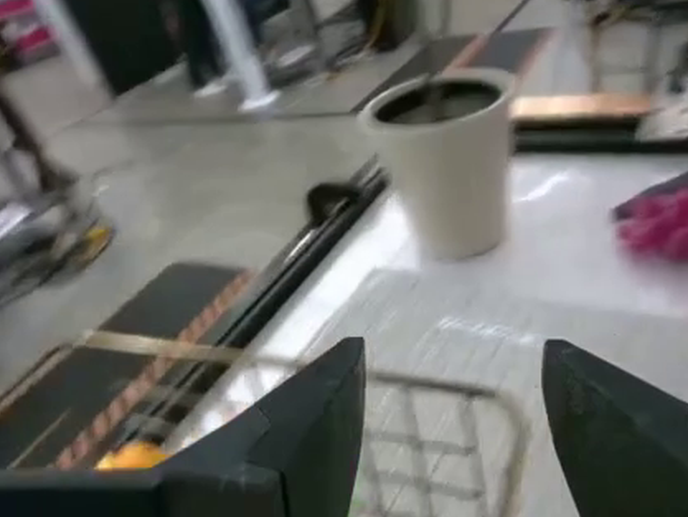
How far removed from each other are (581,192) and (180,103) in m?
4.491

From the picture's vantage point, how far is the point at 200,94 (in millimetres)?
4592

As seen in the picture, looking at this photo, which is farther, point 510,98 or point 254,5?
point 254,5

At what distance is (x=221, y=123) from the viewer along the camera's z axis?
3.855 meters

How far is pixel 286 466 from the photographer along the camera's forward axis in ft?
0.198

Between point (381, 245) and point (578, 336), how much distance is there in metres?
0.229

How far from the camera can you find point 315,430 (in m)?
0.070

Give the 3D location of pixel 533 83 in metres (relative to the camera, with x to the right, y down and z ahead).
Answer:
(1.029, -0.950, 2.811)

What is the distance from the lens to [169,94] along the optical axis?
15.901ft

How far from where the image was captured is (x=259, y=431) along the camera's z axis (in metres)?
0.068

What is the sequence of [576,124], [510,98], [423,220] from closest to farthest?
1. [510,98]
2. [423,220]
3. [576,124]

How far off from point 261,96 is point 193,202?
1369 millimetres

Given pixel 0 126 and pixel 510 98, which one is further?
pixel 0 126

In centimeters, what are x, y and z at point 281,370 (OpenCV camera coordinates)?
(-4.9, 9.0, 43.7)

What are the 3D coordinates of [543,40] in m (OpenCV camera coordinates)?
(1.265, -1.384, 3.277)

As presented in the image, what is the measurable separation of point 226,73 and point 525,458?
14.679 feet

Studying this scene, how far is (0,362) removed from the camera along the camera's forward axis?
7.194 ft

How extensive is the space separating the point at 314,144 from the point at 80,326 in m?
1.513

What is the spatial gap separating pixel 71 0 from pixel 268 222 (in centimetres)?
320.2

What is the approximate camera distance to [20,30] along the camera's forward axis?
189.38 inches

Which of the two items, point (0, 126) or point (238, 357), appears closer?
point (238, 357)

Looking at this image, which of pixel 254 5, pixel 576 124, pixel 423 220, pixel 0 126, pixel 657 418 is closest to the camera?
pixel 657 418

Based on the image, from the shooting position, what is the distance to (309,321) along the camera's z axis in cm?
48.3
